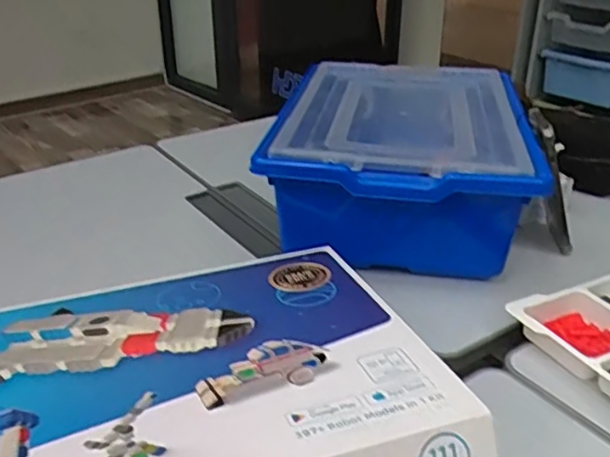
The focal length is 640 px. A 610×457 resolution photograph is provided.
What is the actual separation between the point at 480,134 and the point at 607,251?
0.22 meters

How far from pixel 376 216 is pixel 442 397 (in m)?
0.32

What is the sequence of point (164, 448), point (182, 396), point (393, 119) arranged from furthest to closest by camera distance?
point (393, 119) → point (182, 396) → point (164, 448)

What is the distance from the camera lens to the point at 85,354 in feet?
1.65

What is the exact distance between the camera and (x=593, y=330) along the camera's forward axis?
62.0 centimetres

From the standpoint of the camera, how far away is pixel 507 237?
2.230ft

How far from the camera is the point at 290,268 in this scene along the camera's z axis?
626 millimetres

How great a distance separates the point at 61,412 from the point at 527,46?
226.3 cm

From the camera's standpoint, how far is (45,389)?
463mm

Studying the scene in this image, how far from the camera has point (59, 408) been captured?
1.437ft

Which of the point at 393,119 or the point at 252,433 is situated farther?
the point at 393,119

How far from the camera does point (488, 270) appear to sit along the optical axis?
2.289 feet

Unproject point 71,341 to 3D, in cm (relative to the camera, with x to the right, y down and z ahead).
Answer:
(-18.9, 9.2, 51.8)

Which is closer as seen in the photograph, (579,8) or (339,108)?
(339,108)

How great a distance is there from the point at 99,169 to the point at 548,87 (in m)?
1.79

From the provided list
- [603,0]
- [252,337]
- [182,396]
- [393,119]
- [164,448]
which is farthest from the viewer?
[603,0]

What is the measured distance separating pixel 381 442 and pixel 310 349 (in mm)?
112

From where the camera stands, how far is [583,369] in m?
0.57

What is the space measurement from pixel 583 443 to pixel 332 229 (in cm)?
33.2

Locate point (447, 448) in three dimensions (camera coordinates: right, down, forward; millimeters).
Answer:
(90, 139, 402)

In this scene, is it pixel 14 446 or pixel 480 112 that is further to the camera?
pixel 480 112

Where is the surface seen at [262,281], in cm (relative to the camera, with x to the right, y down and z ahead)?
(-4.0, 5.0, 60.7)

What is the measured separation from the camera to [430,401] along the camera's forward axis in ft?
1.40
